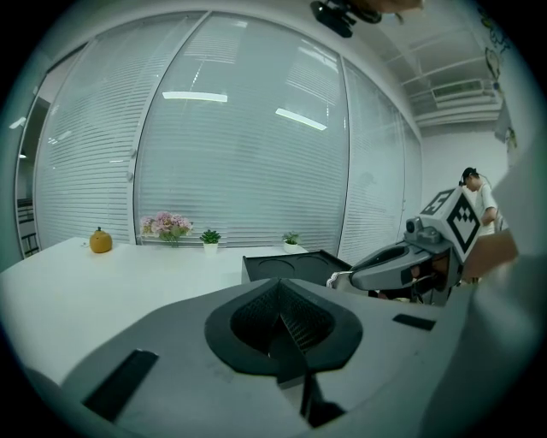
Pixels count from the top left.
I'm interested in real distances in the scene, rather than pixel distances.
A straight line from the spot at <291, 269> to the spot at <181, 268> would be 32.0 cm long.
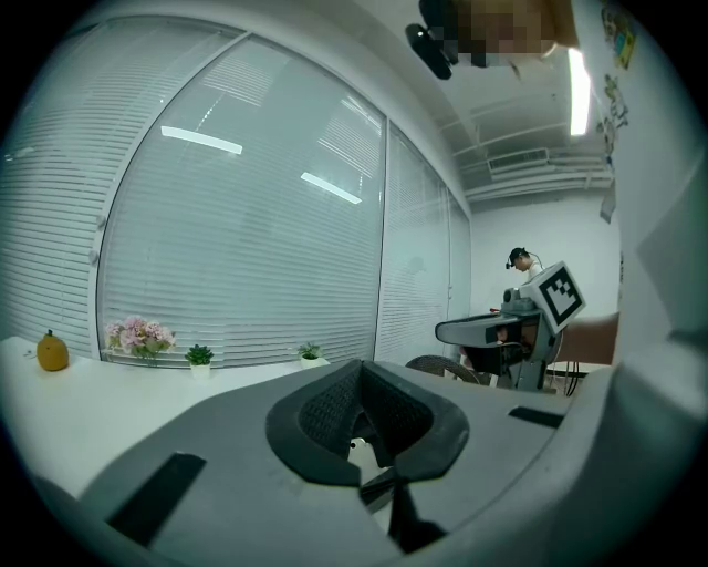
A straight line from the spot at <412, 349> to the spot at <451, 332> would be 99.4 cm long.
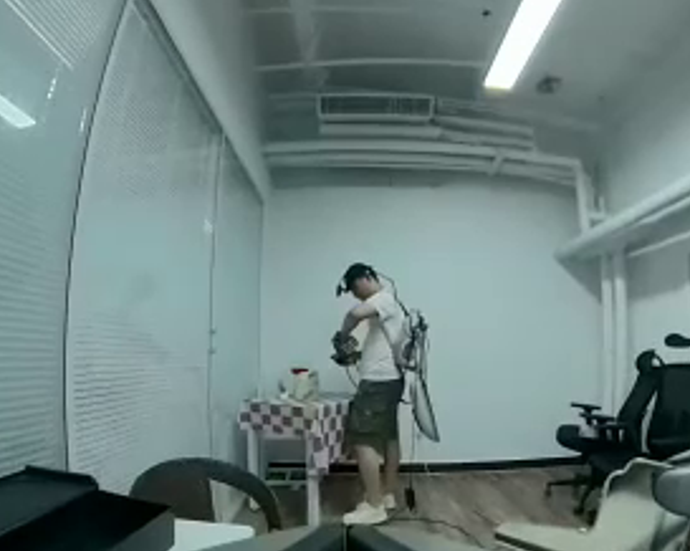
A straight line from the spot at <625, 238> to the spot at <34, 446> would be 370.8 cm long.
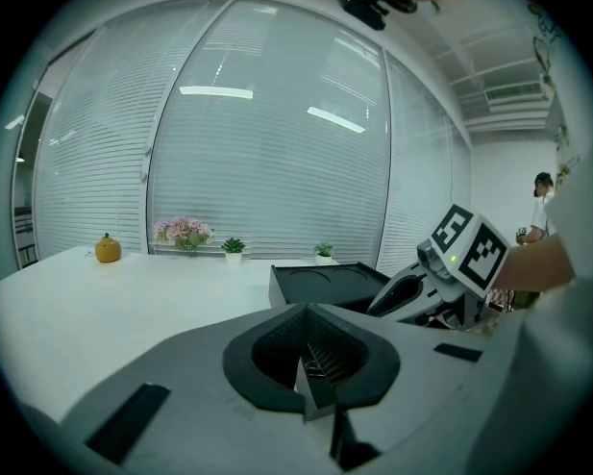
A straight line from the spot at <324, 274> to the spot at <200, 244> would be 43.7 cm long.
